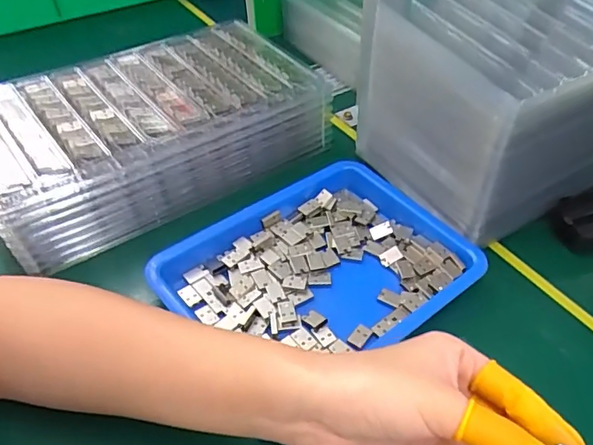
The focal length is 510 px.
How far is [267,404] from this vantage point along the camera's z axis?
9.26 inches

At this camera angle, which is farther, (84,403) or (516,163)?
(516,163)

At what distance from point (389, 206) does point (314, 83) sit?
13.9 centimetres

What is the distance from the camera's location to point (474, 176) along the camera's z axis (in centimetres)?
37.6

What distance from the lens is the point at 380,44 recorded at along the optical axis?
0.42 meters

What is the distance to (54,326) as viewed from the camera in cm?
29.8

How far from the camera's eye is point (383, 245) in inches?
16.56

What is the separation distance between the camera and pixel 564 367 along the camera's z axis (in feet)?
1.12

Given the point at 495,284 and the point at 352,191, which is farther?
the point at 352,191

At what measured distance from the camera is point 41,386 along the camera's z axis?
0.30 m

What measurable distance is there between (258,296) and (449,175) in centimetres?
17.5

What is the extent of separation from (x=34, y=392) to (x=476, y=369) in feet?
0.84

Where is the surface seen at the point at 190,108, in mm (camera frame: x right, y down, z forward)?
(-92, -99, 469)

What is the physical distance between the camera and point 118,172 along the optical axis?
410mm

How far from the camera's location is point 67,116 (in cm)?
45.7

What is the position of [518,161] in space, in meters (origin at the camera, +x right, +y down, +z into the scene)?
(0.158, -0.044, 0.352)

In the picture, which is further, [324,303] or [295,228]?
[295,228]

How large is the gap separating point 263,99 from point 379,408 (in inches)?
12.71

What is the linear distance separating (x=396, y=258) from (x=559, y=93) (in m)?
0.17

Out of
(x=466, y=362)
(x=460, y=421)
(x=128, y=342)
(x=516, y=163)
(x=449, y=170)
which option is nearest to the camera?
(x=460, y=421)

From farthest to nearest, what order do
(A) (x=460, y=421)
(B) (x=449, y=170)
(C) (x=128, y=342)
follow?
(B) (x=449, y=170), (C) (x=128, y=342), (A) (x=460, y=421)

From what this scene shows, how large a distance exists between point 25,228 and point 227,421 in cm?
25.1

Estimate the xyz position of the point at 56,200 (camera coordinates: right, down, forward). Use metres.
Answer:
(-0.179, -0.015, 0.403)
